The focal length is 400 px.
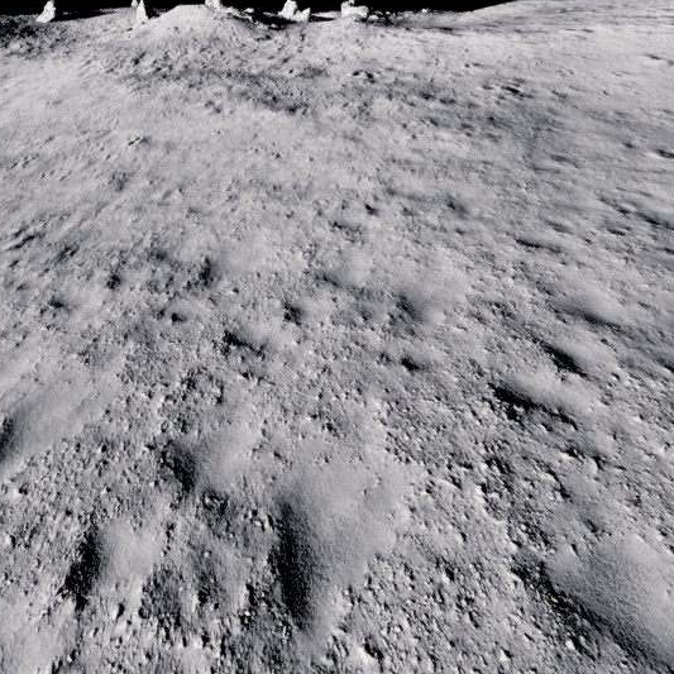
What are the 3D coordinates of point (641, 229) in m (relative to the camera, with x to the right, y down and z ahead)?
(6.10, -2.16, 7.72)

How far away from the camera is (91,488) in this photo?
4682 mm

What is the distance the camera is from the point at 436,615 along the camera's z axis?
336cm

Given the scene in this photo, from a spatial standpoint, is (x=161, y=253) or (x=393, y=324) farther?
(x=161, y=253)

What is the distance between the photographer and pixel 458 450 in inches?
176

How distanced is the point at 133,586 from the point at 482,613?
9.91 ft

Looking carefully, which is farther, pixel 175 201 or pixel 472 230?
pixel 175 201

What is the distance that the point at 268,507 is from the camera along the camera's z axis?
425 cm

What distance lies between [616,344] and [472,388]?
7.30ft

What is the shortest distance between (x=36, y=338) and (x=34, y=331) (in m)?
0.24

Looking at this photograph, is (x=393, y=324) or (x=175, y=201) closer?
(x=393, y=324)

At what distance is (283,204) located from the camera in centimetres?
1040

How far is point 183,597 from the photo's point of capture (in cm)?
372

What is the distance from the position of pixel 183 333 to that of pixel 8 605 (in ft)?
12.4

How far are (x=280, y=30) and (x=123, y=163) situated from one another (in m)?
31.7

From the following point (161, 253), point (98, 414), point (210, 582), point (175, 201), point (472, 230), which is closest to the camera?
point (210, 582)

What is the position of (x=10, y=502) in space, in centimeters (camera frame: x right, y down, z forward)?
(-354, 178, 468)

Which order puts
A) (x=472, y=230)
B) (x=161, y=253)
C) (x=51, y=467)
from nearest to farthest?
(x=51, y=467) → (x=472, y=230) → (x=161, y=253)

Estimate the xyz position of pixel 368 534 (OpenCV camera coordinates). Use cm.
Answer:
(31, 184, 391)

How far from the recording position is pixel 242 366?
596 cm

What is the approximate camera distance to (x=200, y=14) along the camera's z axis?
39570 millimetres

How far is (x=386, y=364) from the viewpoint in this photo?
5.63 metres

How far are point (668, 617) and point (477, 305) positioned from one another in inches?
168
